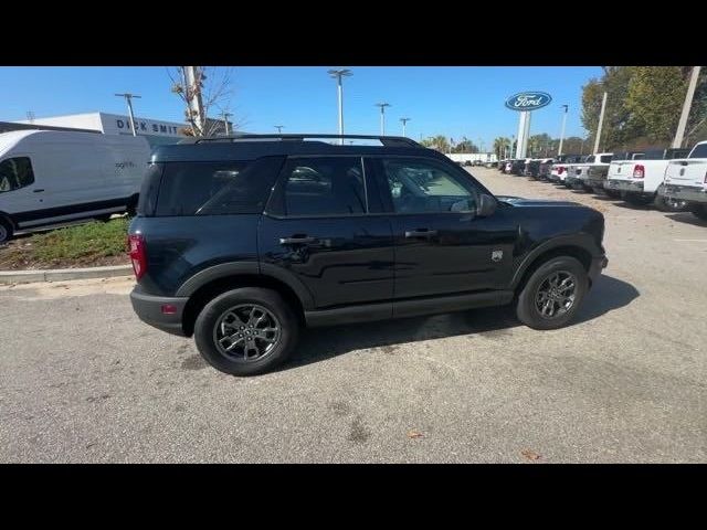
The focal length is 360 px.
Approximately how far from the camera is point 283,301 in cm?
310

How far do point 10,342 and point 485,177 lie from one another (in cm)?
3603

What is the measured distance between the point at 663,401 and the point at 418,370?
1.77 meters

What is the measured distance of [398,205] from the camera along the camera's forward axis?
3252 millimetres

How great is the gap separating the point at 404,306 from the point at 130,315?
3331 mm

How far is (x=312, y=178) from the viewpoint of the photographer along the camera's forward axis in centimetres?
308

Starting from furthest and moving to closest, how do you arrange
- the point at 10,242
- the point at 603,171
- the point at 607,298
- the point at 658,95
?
the point at 658,95 → the point at 603,171 → the point at 10,242 → the point at 607,298

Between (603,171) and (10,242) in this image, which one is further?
(603,171)

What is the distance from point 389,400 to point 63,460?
6.97 feet

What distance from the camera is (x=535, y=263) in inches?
146

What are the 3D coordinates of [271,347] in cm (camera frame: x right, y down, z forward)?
(-72, 72, 316)

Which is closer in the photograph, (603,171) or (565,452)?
(565,452)

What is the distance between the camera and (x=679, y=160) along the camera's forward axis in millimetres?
9016

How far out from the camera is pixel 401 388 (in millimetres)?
2891

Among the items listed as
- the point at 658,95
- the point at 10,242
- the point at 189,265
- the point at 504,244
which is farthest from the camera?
the point at 658,95

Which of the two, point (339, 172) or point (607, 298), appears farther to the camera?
point (607, 298)

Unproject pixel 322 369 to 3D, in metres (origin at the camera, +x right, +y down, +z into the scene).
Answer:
(-0.28, 0.92, 3.18)

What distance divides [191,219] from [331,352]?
1711 mm

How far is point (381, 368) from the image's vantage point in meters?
3.17

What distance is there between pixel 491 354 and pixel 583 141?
88.4m

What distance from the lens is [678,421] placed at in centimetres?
244

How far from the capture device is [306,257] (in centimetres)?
297

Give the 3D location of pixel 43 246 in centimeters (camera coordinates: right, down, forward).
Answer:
(-577, -34, 675)
